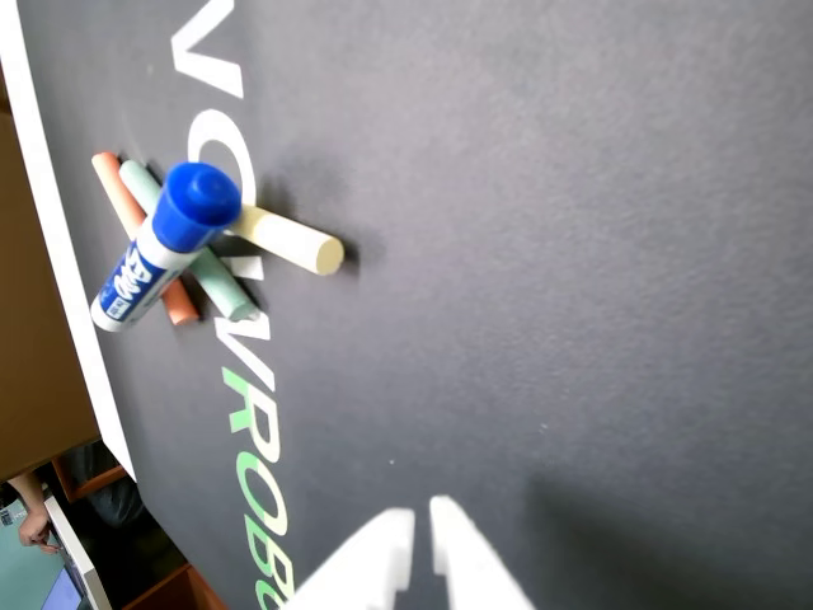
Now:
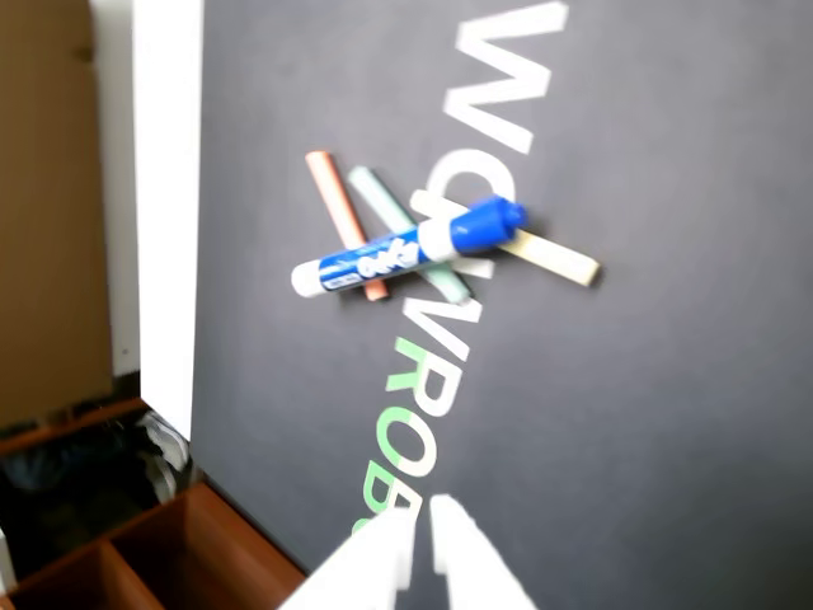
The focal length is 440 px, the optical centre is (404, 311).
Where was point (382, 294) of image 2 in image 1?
[186, 316]
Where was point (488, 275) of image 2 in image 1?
[260, 275]
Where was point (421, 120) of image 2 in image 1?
[160, 88]
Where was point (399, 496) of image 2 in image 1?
[275, 557]
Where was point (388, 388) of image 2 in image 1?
[232, 429]
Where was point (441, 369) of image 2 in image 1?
[261, 403]
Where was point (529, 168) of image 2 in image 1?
[253, 118]
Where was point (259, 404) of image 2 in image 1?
[161, 449]
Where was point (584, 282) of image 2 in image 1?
[318, 269]
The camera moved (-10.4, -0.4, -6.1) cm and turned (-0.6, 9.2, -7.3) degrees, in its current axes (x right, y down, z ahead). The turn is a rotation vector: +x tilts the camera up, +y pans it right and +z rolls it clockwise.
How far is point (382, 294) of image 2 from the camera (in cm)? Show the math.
Match in image 1: (186, 316)
Lens distortion: small
Corrected for the turn = (186, 316) rotated by (0.6, -9.2, 7.3) degrees = (91, 276)
Parallax in x = 91 - 382 = -291 px
Pixels from centre = 91 - 404 = -313 px
Depth = (focal length * move right - pixels from centre * move ahead) / parallax = (440 * (-10.4) - (-313) * (-6.1)) / (-291) = (-4576 - 1909.3) / (-291) = -6485.3 / (-291) = 22.3 cm
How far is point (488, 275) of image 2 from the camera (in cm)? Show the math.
Match in image 1: (260, 275)
Lens distortion: small
Corrected for the turn = (260, 275) rotated by (0.6, -9.2, 7.3) degrees = (183, 244)
Parallax in x = 183 - 488 = -305 px
Pixels from centre = 183 - 404 = -221 px
Depth = (focal length * move right - pixels from centre * move ahead) / parallax = (440 * (-10.4) - (-221) * (-6.1)) / (-305) = (-4576 - 1348.1) / (-305) = -5924.1 / (-305) = 19.4 cm
